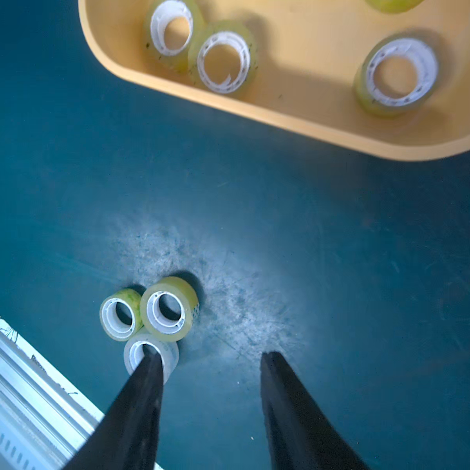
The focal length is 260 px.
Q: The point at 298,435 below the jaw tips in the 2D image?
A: yes
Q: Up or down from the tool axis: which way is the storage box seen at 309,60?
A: up
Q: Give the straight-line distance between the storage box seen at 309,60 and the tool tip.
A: 0.199 metres
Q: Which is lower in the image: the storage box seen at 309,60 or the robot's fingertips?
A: the robot's fingertips
